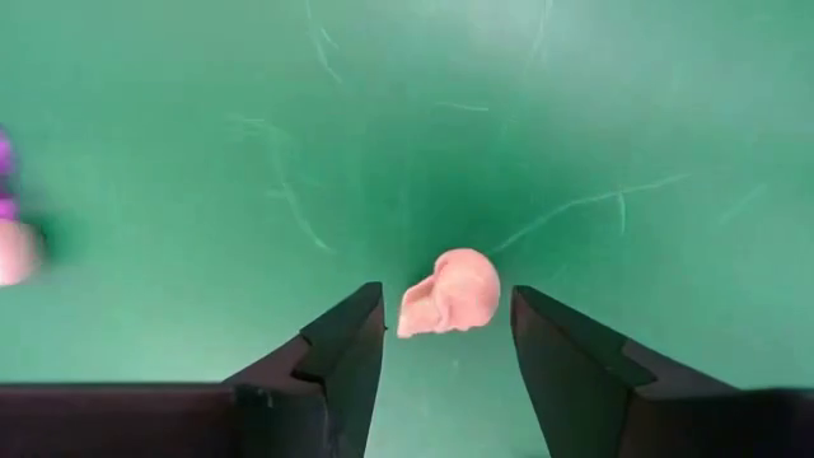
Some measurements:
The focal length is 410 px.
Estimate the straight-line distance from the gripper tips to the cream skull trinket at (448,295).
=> The gap is 0.004 m.
